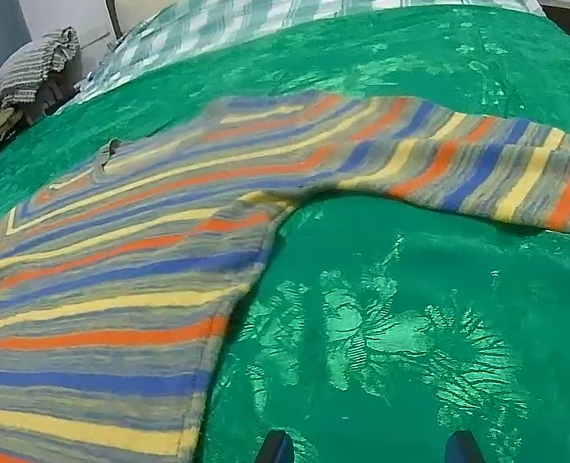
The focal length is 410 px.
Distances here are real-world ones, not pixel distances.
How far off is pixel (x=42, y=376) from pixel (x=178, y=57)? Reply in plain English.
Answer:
About 1296 mm, straight-line.
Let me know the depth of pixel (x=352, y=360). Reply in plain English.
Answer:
About 168 mm from the camera.
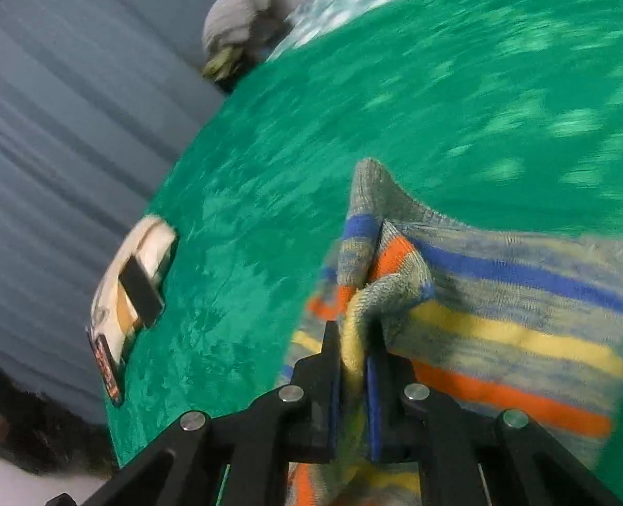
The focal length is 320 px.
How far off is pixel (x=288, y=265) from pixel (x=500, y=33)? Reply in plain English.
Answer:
About 379 mm, straight-line.
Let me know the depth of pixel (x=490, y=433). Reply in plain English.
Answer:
About 61 mm from the camera.
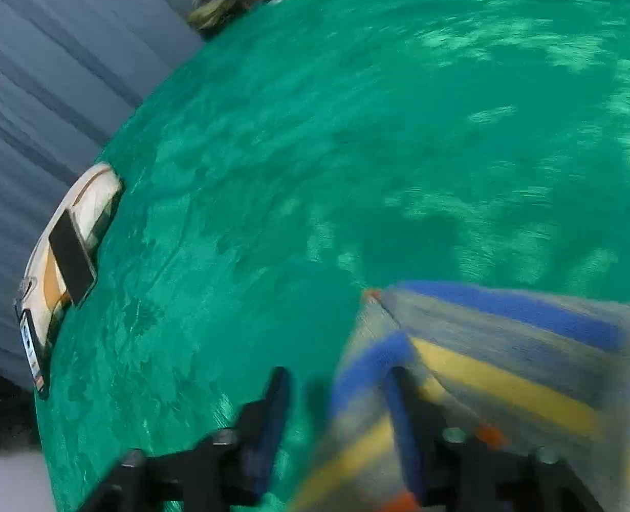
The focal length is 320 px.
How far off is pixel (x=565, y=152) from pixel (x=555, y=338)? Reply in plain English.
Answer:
About 89 mm, straight-line.
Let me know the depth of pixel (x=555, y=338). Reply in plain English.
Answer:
About 77 mm from the camera.
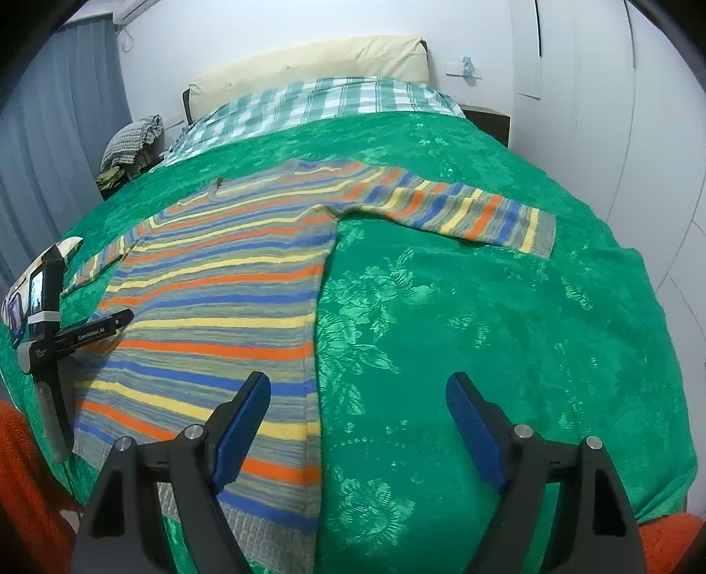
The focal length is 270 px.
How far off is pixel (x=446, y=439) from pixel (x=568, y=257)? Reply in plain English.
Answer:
About 237 mm, straight-line.
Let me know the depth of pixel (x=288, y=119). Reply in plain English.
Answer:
About 1078 mm from the camera.
